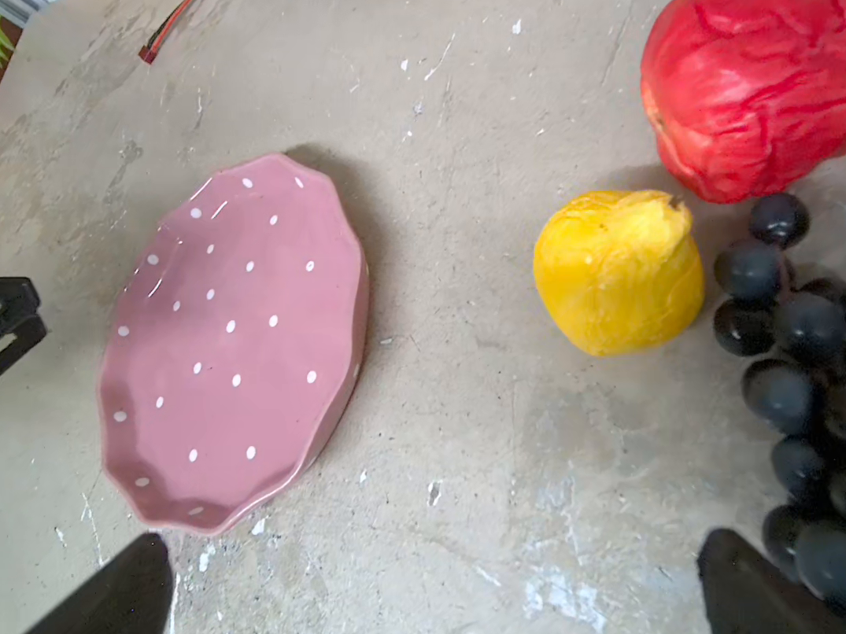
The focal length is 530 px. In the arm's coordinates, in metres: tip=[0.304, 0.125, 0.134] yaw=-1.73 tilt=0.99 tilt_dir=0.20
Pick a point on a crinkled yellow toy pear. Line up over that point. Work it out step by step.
Crinkled yellow toy pear: at (618, 274)
Where the gripper would land: (593, 548)
Gap right in the image ≈ 0.028 m
Gap up in the image ≈ 0.075 m
Image right, in the arm's axes = (cos(yaw), sin(yaw)) = (cos(-1.73), sin(-1.73)) = (-0.159, -0.987)
Image up, in the arm's axes = (-sin(yaw), cos(yaw)) = (0.987, -0.159)
Move = gap right × image right + gap up × image up = 0.028 × (-0.159, -0.987) + 0.075 × (0.987, -0.159) = (0.070, -0.040) m
Target = tip + move = (0.304, 0.125) + (0.070, -0.040) = (0.374, 0.085) m
Distance to move = √(0.070² + (-0.040)²) = 0.081 m
Already lined up (within 0.02 m)? 0.081 ≥ 0.02, so no
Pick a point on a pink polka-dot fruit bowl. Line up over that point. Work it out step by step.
Pink polka-dot fruit bowl: at (236, 340)
Where the gripper would land: (593, 548)
Gap right in the image ≈ -0.186 m
Gap up in the image ≈ 0.095 m
Image right, in the arm's axes = (cos(yaw), sin(yaw)) = (cos(-1.73), sin(-1.73)) = (-0.159, -0.987)
Image up, in the arm's axes = (-sin(yaw), cos(yaw)) = (0.987, -0.159)
Move = gap right × image right + gap up × image up = -0.186 × (-0.159, -0.987) + 0.095 × (0.987, -0.159) = (0.123, 0.168) m
Target = tip + move = (0.304, 0.125) + (0.123, 0.168) = (0.427, 0.293) m
Distance to move = √(0.123² + 0.168²) = 0.208 m
Already lined up (within 0.02 m)? 0.208 ≥ 0.02, so no
